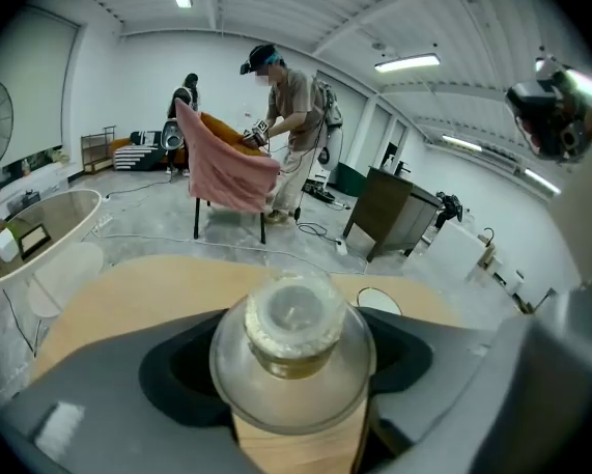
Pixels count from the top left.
the spot at x=410, y=141 range from camera ... 14 ft
additional distance the spot at x=368, y=132 beyond the spot at x=227, y=157 ... 10 ft
range the spot at x=216, y=238 to the spot at x=410, y=141 ... 21 ft
